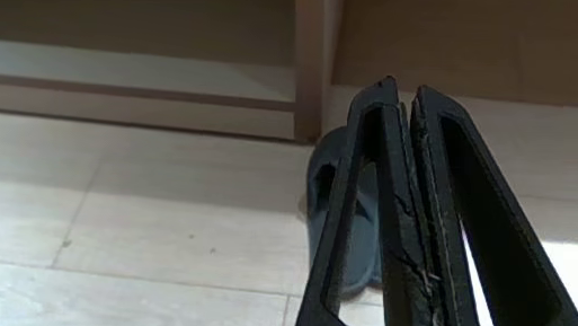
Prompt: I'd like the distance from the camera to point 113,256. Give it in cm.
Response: 92.0 cm

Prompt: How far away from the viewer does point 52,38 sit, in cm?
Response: 109.2 cm

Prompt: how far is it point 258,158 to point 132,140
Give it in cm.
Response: 18.3 cm

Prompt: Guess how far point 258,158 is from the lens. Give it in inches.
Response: 40.5 in

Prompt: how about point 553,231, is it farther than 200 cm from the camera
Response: No

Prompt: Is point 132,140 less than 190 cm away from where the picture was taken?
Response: Yes

